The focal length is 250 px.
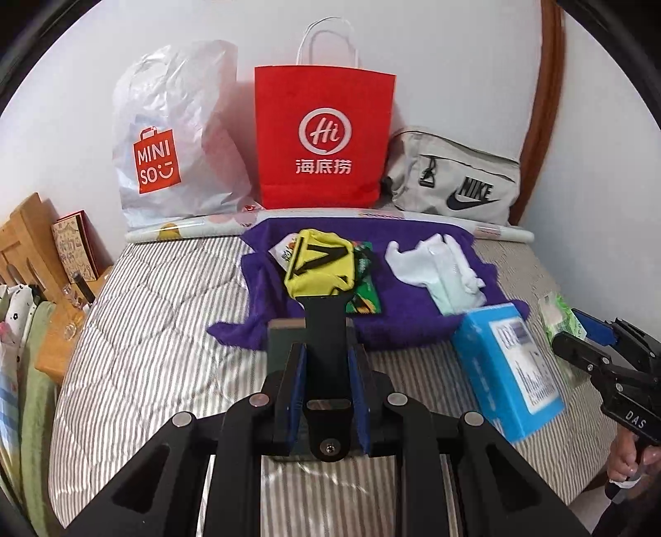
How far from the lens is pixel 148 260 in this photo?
1.163ft

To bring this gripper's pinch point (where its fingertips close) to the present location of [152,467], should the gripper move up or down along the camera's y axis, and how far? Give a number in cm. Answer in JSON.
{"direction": "down", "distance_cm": 1.7}

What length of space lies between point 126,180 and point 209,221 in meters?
0.185

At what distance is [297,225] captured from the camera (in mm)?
384

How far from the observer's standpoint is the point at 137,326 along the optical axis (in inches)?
10.62

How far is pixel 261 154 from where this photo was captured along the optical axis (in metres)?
0.385

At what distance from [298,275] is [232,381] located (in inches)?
5.28

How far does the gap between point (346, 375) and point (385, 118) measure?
1.370 ft

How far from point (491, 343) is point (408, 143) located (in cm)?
38.7

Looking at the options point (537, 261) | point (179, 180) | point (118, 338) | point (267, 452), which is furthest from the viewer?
point (537, 261)

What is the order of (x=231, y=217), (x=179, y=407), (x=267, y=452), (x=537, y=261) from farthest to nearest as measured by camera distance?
(x=537, y=261), (x=231, y=217), (x=179, y=407), (x=267, y=452)

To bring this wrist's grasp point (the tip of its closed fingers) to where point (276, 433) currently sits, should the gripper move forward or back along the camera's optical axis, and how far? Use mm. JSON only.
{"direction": "back", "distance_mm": 62}

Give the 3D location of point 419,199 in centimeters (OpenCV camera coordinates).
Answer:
(17.9, -17.0, 44.9)

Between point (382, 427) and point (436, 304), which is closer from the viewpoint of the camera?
point (382, 427)

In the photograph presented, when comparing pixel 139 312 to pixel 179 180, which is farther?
pixel 179 180

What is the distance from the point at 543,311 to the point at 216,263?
0.407 metres

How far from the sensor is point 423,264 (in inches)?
13.16

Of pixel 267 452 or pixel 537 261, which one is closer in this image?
pixel 267 452

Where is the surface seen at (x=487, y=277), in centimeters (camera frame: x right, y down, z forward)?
(24.8, -1.5, 33.5)

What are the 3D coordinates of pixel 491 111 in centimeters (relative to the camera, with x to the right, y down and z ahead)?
(42.7, -45.4, 43.3)

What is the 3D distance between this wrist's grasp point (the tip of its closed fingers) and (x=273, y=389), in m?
0.046

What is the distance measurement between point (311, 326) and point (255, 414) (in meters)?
0.067

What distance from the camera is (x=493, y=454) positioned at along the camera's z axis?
0.051 meters

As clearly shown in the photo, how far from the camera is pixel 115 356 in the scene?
0.766 ft

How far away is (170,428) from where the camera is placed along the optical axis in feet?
0.198

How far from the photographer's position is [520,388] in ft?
0.603

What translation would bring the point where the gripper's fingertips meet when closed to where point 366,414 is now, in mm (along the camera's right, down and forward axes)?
(13, 7, -55)
